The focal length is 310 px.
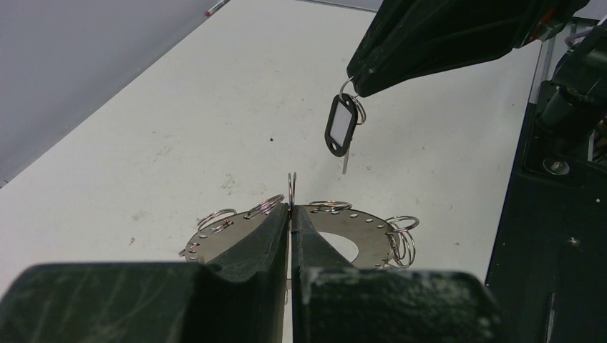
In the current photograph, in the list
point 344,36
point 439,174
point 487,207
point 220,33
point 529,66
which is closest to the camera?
point 487,207

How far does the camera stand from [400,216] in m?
0.399

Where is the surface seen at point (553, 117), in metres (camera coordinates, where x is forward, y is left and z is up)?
(0.416, -0.343, 0.079)

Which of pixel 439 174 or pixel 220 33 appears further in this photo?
pixel 220 33

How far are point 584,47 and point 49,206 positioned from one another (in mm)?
748

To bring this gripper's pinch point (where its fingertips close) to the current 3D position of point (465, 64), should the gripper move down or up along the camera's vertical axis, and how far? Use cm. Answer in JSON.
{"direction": "up", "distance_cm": 7.6}

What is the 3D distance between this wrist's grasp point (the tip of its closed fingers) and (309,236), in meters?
0.050

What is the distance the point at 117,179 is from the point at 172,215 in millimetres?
132

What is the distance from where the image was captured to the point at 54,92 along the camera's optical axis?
0.573 m

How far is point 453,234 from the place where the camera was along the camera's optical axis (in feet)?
1.243

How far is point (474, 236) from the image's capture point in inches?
14.74

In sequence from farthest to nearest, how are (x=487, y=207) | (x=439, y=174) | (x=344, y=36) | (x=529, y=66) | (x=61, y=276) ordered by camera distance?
(x=344, y=36) > (x=529, y=66) > (x=439, y=174) > (x=487, y=207) > (x=61, y=276)

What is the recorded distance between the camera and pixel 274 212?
0.128 metres

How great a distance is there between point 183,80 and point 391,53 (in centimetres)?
57.1

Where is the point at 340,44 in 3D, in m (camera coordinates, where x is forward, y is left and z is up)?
(0.637, -0.080, 0.270)

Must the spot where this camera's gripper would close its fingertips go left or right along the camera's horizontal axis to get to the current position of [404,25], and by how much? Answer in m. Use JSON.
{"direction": "right", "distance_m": 0.052}

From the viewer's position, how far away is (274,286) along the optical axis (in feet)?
0.280

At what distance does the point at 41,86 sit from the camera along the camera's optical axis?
0.549 metres

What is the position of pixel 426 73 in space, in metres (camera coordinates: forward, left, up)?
(0.167, -0.068, 0.055)

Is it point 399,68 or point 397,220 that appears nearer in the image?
point 399,68

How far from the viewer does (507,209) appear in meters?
0.388

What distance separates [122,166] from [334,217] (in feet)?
1.534

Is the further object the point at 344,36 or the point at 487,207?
the point at 344,36

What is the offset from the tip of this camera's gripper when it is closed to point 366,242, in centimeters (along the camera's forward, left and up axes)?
(3.4, -4.4, -2.3)

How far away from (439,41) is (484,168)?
345 millimetres

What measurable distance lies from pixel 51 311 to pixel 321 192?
1.339 ft

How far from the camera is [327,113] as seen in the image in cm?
52.5
